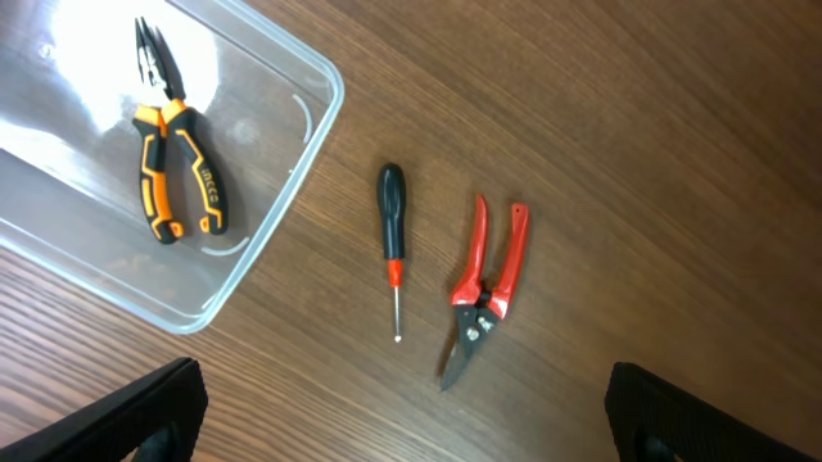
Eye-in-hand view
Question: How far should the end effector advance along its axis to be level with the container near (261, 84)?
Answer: Around 10.6 in to go.

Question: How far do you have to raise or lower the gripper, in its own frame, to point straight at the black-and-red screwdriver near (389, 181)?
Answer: It's 1.2 in down in the gripper's frame.

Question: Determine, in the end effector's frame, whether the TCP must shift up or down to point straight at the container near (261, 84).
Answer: Go up.

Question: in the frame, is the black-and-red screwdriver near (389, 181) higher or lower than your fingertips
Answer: In the frame, the black-and-red screwdriver near (389, 181) appears higher than the fingertips.

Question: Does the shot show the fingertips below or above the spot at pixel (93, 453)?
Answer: The fingertips appear above the spot at pixel (93, 453) in the shot.

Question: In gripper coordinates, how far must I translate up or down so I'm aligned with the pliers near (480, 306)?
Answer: It's 5.3 in down.

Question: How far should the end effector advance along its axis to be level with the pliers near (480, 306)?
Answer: Around 8.8 in to go.

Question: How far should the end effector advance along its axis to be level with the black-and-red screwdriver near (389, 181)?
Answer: Around 9.4 in to go.

